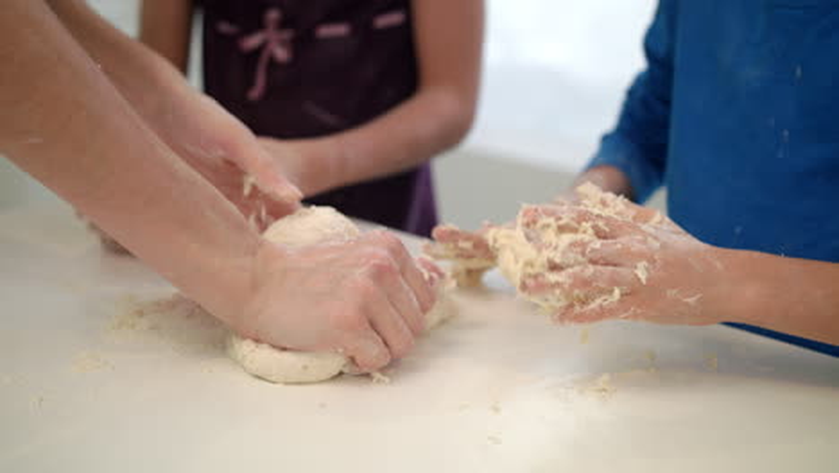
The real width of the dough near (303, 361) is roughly 118 millimetres.
